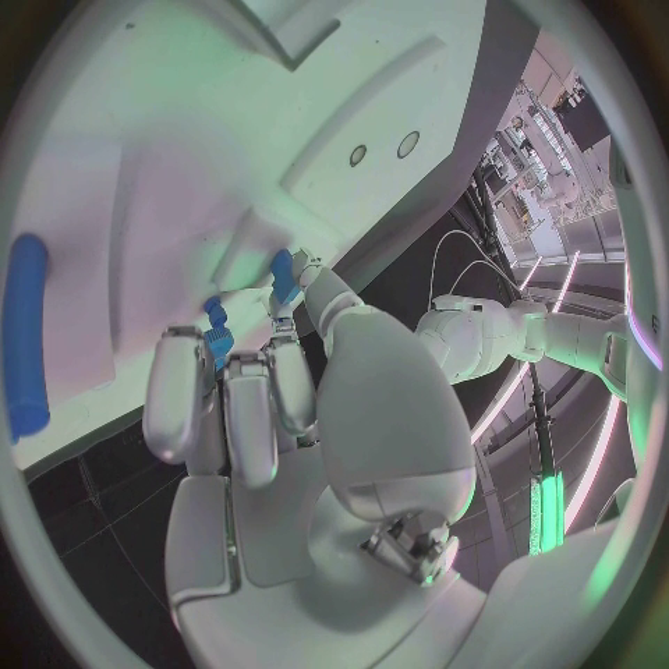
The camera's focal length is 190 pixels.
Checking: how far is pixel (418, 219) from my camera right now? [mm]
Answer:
335 mm.
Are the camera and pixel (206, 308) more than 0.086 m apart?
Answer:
Yes.
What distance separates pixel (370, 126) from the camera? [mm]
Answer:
75 mm.
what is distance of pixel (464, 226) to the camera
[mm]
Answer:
503 mm.
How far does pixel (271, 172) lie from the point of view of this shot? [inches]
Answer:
3.0 in.
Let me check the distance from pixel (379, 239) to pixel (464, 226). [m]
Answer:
0.480 m.
